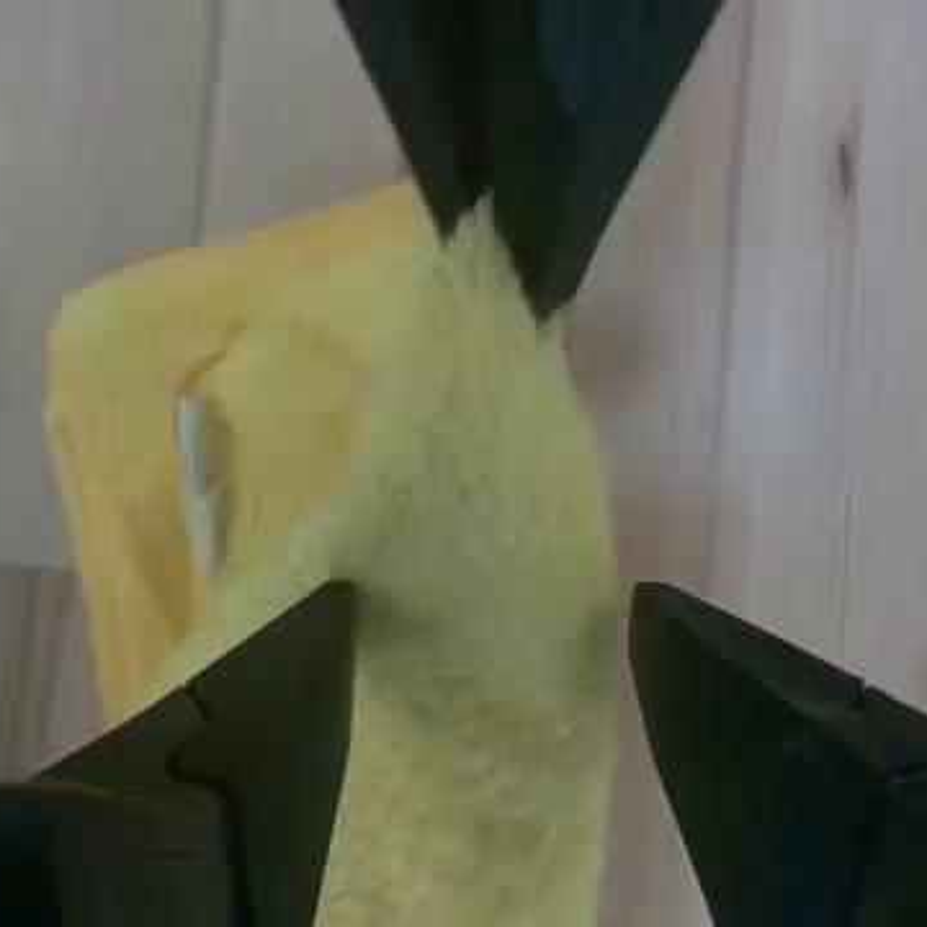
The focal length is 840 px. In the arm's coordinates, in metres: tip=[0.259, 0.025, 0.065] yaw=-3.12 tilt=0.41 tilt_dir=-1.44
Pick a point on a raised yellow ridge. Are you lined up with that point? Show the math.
Raised yellow ridge: pixel (475, 490)
Where the gripper would land: (495, 610)
Offset right in the picture ≈ -0.003 m
Offset up in the picture ≈ 0.016 m
Picture right, in the arm's axes = (cos(yaw), sin(yaw)) = (cos(-3.12), sin(-3.12)) = (-1.000, -0.022)
Picture up, in the arm's axes = (-sin(yaw), cos(yaw)) = (0.022, -1.000)
Move = offset right × picture right + offset up × picture up = -0.003 × (-1.000, -0.022) + 0.016 × (0.022, -1.000) = (0.003, -0.016) m
Target = tip + move = (0.259, 0.025) + (0.003, -0.016) = (0.262, 0.009) m
Distance to move = √(0.003² + (-0.016)²) = 0.016 m
Lined up (within 0.02 m)? 0.016 < 0.02, so yes
